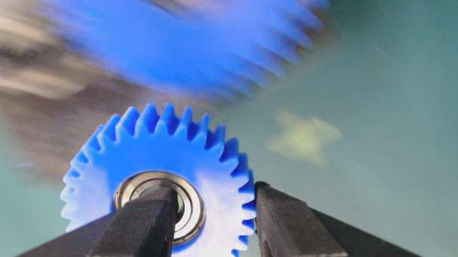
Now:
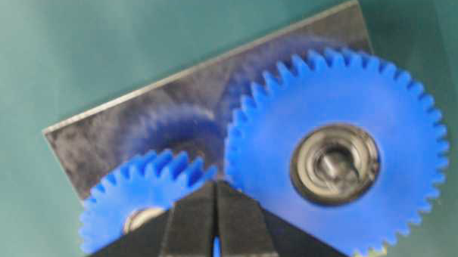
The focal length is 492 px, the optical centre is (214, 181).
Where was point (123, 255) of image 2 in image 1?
on the gripper
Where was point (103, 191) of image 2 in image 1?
moved
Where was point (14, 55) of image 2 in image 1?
out of view
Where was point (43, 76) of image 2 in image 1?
out of view
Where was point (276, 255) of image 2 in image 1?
on the gripper
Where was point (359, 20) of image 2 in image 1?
out of view
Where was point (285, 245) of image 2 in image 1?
on the gripper
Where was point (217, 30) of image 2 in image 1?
out of view
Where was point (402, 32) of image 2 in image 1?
out of view
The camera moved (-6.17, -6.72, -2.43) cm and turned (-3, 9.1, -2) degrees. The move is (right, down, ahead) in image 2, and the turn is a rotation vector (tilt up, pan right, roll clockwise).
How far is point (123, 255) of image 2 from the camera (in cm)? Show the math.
In image 1: it moves with the camera, so can't triangulate
Depth by eye: about 9.4 cm
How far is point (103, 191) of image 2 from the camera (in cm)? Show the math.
In image 1: it moved, so can't triangulate
Depth by eye: about 18.5 cm
